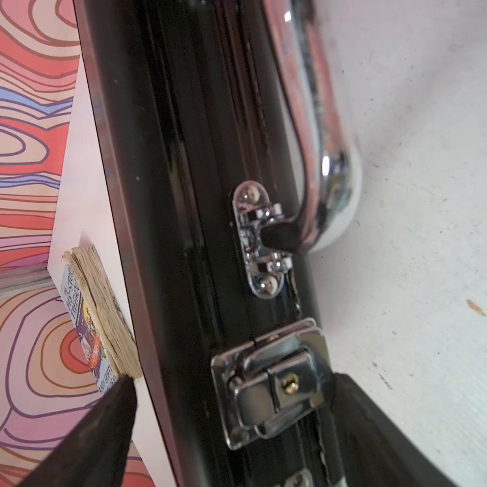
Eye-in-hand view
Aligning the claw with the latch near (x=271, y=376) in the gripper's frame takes 1 cm right and 2 cm up.
